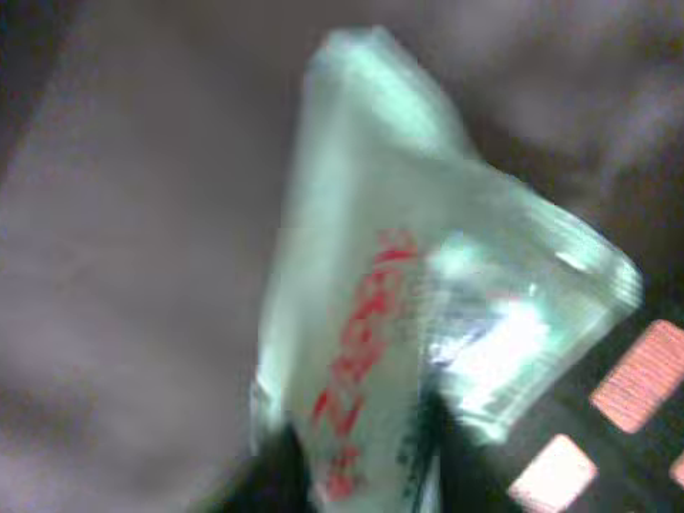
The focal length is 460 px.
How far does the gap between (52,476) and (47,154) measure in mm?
78

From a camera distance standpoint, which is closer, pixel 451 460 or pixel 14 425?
pixel 451 460

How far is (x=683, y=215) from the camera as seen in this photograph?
103mm

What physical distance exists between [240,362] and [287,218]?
0.037 metres

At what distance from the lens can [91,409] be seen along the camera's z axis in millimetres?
112

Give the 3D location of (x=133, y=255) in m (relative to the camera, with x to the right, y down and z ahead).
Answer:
(-0.044, 0.000, 0.100)

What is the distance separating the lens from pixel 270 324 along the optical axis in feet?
0.359

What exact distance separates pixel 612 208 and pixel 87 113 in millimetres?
116

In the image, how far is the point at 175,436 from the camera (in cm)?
11.7

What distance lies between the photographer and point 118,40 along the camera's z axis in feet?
0.286

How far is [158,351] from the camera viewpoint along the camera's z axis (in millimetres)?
109

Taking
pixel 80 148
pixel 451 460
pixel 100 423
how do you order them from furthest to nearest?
pixel 100 423, pixel 80 148, pixel 451 460

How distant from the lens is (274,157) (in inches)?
3.84

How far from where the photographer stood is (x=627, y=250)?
0.108 metres

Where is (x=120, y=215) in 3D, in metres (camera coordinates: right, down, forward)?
(-0.045, -0.008, 0.097)

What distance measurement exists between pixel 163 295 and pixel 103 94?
42mm

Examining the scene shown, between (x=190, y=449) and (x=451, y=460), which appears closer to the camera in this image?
(x=451, y=460)
